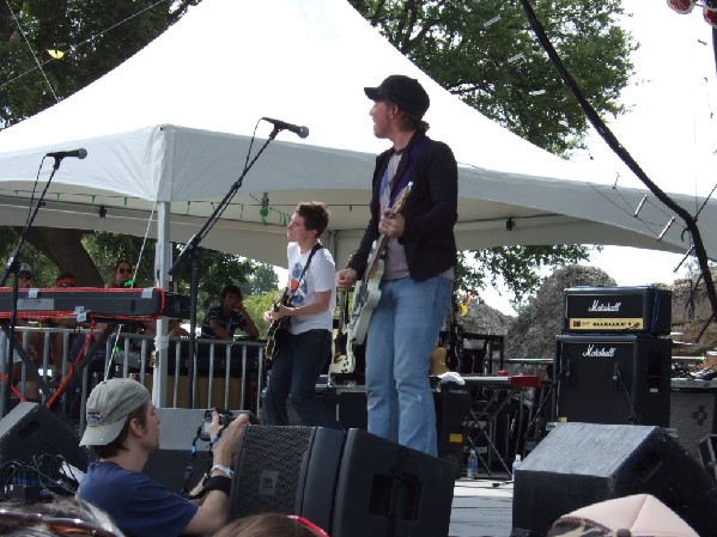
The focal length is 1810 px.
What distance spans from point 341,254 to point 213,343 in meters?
4.28

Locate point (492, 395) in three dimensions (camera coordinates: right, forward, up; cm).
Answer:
(112, 1516, -106)

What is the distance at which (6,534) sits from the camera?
1.61m

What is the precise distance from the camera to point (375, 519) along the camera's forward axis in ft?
17.6

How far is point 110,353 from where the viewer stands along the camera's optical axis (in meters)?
13.9

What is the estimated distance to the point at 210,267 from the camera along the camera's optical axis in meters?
28.5

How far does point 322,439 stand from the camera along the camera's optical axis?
5318 mm

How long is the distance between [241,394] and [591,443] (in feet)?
28.4

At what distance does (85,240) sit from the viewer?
123 feet

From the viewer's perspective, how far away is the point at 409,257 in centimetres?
760

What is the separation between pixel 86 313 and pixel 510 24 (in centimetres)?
2492

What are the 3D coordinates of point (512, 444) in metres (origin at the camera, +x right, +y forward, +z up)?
(1.39, 16.22, -1.58)

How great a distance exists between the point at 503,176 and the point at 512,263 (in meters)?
25.4

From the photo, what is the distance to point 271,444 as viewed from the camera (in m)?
5.58

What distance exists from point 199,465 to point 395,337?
97 cm

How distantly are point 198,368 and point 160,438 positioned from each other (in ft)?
21.9

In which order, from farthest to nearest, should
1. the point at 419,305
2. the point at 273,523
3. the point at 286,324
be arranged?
the point at 286,324 → the point at 419,305 → the point at 273,523

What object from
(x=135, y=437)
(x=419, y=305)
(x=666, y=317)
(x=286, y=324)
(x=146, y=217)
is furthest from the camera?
(x=146, y=217)

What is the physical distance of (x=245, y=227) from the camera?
1836 centimetres

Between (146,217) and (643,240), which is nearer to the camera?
(643,240)

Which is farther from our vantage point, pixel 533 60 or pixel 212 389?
pixel 533 60

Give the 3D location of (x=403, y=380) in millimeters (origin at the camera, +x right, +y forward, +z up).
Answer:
(185, 7333, -457)

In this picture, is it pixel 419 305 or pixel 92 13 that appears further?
pixel 92 13
